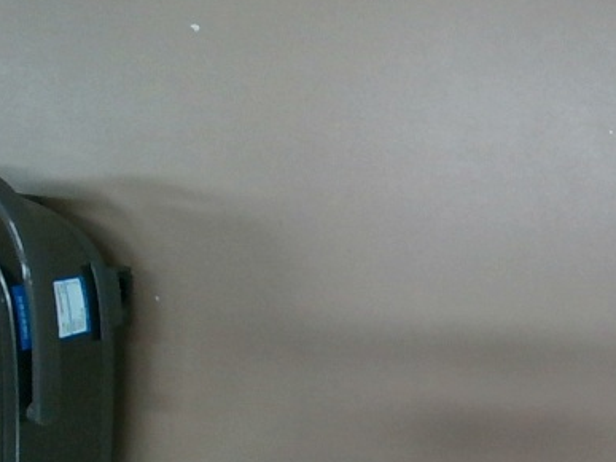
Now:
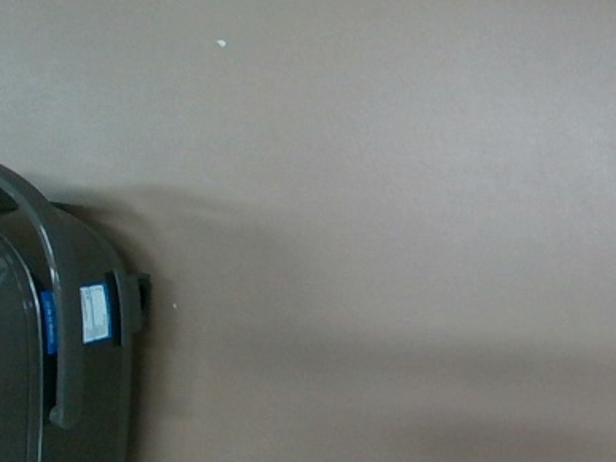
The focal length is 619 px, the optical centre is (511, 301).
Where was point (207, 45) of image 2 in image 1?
[183, 32]
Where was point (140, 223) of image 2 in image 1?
[119, 215]
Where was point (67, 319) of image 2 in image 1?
[41, 314]
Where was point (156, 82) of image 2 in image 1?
[130, 69]
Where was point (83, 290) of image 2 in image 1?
[57, 284]
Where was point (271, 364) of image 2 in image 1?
[257, 355]
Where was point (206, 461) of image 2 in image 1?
[194, 455]
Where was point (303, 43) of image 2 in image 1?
[279, 26]
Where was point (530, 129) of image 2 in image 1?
[515, 110]
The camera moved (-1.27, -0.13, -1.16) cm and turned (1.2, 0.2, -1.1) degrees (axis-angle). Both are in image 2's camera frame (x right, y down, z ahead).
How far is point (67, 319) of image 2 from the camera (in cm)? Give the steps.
Match in image 1: (41, 314)
Lens distortion: small
Corrected for the turn = (41, 314) rotated by (-1.2, -0.2, 1.1) degrees = (37, 318)
Parallax in x = 37 - 67 = -30 px
Pixels from centre = 37 - 511 = -474 px
Depth = (focal length * move right - pixels from centre * move ahead) / parallax = (619 * (-1.27) - (-474) * (-1.16)) / (-30) = (-786.13 - 549.84) / (-30) = -1335.97 / (-30) = 44.5 cm
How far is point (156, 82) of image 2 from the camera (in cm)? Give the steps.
Match in image 1: (130, 69)
Lens distortion: small
Corrected for the turn = (130, 69) rotated by (-1.2, -0.2, 1.1) degrees = (134, 76)
Parallax in x = 134 - 156 = -22 px
Pixels from centre = 134 - 511 = -377 px
Depth = (focal length * move right - pixels from centre * move ahead) / parallax = (619 * (-1.27) - (-377) * (-1.16)) / (-22) = (-786.13 - 437.32) / (-22) = -1223.45 / (-22) = 55.6 cm
